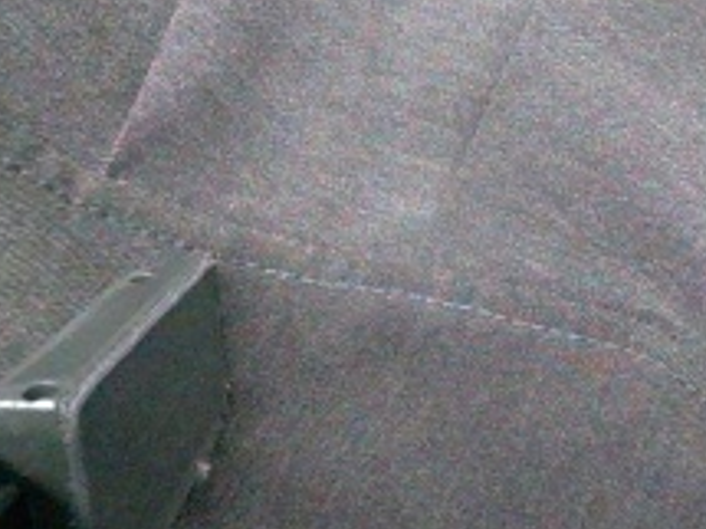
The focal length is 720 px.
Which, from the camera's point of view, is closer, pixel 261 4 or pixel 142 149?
pixel 142 149

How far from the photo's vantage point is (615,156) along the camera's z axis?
0.097 m

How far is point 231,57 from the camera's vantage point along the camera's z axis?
125 mm

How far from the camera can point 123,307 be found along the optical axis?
82mm

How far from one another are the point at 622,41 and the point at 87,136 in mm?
93

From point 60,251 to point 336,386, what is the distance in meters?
0.043

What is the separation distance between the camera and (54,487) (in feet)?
0.220

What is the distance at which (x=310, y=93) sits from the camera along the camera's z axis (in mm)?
111

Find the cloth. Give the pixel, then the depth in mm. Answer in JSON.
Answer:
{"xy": [477, 280], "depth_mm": 96}

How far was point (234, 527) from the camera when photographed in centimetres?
9.1

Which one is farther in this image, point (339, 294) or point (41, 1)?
point (41, 1)

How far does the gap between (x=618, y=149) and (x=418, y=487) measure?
2.13 inches

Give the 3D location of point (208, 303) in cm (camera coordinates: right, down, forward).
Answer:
(-1.8, 0.5, 9.2)

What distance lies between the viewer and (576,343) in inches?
3.66

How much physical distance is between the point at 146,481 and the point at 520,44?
0.267ft

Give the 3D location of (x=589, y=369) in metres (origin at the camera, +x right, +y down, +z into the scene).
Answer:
(0.031, 0.014, 0.092)

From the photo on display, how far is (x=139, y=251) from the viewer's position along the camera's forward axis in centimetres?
10.4

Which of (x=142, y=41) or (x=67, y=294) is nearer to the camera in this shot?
(x=67, y=294)
